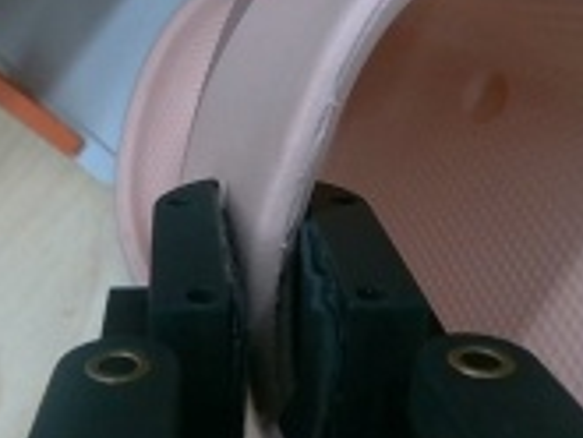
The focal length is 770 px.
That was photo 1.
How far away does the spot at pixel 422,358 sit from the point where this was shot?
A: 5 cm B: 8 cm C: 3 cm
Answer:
B
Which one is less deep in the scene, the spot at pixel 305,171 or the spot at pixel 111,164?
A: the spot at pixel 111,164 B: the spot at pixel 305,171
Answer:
B
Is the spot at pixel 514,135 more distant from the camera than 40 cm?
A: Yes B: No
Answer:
B
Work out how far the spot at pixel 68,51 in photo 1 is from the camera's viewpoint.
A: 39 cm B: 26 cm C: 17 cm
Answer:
B
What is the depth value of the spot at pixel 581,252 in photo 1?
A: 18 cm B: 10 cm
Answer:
A
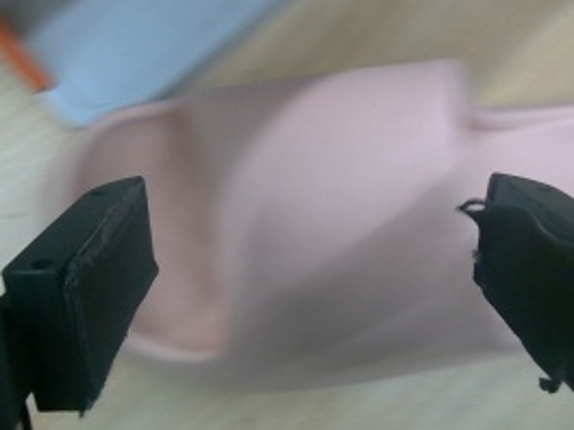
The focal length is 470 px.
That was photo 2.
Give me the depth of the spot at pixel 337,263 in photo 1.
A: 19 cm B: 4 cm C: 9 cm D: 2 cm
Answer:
C
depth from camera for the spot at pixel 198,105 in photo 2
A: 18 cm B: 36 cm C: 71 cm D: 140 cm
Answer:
A
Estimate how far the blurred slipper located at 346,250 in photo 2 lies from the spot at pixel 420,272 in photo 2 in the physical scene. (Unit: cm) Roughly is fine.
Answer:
3 cm
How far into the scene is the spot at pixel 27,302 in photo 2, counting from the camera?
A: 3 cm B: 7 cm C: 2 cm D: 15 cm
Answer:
B
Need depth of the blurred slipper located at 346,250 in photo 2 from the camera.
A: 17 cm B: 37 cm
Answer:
A
